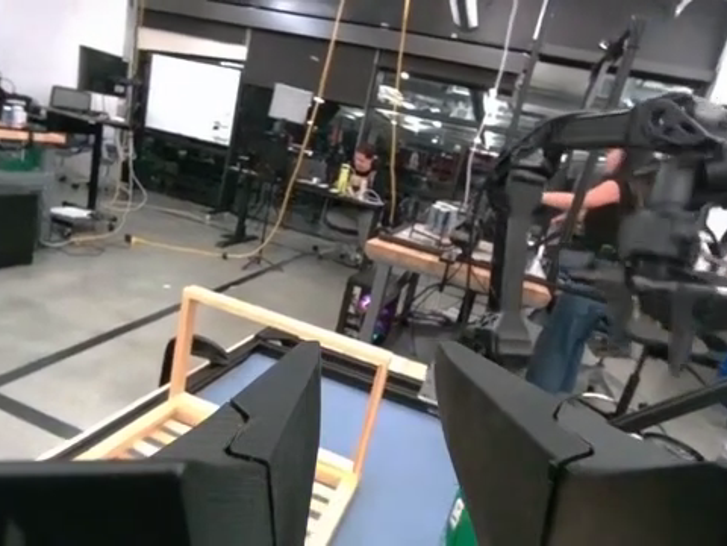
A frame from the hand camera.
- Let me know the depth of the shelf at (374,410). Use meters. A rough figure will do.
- 0.52 m.
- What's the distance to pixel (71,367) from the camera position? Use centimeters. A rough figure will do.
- 204 cm.
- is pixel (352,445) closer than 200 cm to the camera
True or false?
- True.
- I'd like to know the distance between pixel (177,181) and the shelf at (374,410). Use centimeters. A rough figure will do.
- 465 cm.
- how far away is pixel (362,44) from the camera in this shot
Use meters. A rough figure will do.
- 4.48 m.
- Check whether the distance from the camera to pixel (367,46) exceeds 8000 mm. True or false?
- False.
